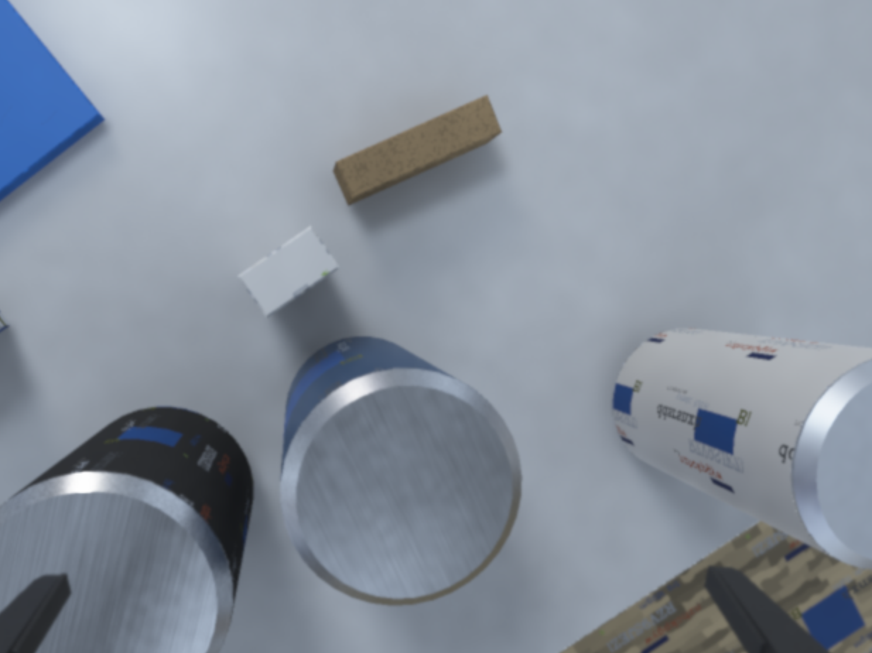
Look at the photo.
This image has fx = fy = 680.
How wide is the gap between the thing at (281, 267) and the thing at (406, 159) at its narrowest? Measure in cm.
2.3
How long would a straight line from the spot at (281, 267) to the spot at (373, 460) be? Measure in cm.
7.3
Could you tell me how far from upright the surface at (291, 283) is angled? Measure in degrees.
90
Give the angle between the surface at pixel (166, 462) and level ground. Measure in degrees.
90
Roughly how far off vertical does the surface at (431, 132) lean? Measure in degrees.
90
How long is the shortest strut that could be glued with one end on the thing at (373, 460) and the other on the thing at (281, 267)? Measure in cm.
2.4
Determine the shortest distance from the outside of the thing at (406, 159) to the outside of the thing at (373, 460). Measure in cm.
5.5
